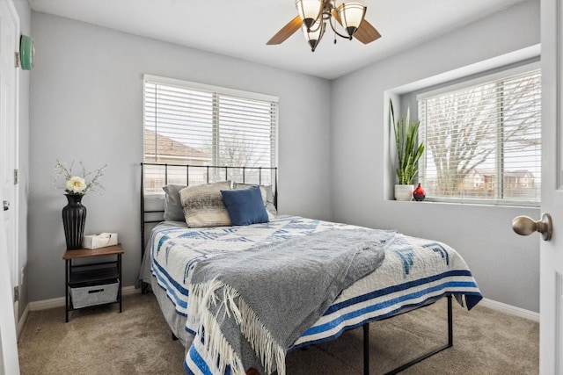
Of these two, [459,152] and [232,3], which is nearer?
[232,3]

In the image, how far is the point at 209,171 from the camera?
12.4 ft

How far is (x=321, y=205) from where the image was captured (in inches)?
184

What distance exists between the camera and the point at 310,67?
421 cm

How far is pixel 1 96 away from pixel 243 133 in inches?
94.0

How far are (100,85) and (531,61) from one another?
3939 mm

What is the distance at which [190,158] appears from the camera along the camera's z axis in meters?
3.67

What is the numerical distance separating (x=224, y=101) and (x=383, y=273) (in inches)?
112

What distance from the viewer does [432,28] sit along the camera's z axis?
3145 mm

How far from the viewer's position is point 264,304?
4.48 ft

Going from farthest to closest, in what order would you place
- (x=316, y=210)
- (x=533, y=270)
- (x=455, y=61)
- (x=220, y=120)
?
(x=316, y=210)
(x=220, y=120)
(x=455, y=61)
(x=533, y=270)

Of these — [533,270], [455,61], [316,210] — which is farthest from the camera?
[316,210]

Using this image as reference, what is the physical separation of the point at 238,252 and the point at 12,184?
5.72 ft

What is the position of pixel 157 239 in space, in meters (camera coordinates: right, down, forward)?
(-0.99, 0.41, 2.62)

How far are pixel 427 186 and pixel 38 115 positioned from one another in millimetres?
3995

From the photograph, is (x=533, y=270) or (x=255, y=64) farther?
(x=255, y=64)

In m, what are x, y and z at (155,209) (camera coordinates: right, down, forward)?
(-1.32, 0.23, 3.43)

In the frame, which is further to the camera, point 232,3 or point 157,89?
point 157,89

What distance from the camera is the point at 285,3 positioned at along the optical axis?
107 inches

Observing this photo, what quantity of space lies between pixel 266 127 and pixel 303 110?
0.63 m

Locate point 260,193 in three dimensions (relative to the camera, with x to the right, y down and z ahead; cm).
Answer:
(-21, 6, 336)

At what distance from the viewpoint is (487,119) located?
3232mm

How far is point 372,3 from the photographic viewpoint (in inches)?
106
